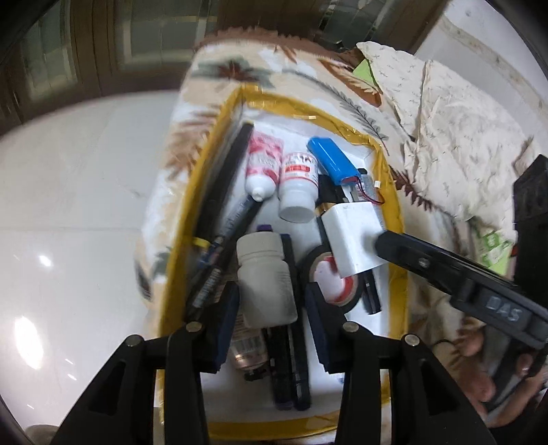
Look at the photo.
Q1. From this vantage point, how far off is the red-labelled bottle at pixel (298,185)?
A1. approximately 6.5 inches

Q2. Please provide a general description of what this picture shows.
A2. A black gripper reaches into a yellow-rimmed container holding small bottles, dark pen-like items and other small objects, with patterned fabric and a pale glossy surface around it.

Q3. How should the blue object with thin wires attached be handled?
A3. It should be gripped gently by its blue body, without pulling on the wires.

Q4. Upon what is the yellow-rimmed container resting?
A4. The container is resting on a patterned, cream-coloured cloth.

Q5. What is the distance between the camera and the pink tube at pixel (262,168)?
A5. approximately 6.5 inches

